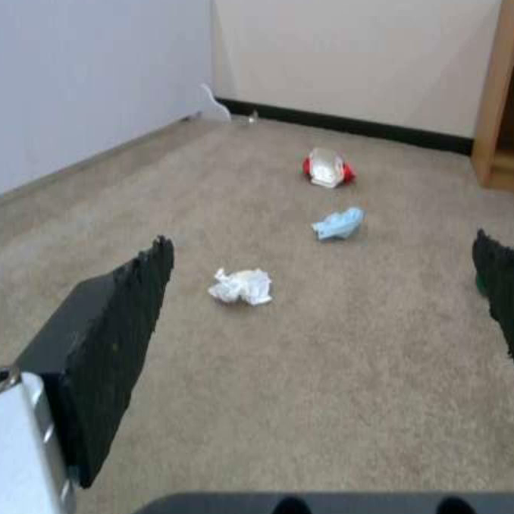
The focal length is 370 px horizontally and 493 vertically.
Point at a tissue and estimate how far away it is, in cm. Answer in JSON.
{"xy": [240, 287], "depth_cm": 60.8}
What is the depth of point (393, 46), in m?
1.408
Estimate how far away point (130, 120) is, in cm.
120.4
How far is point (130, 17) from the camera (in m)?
1.148
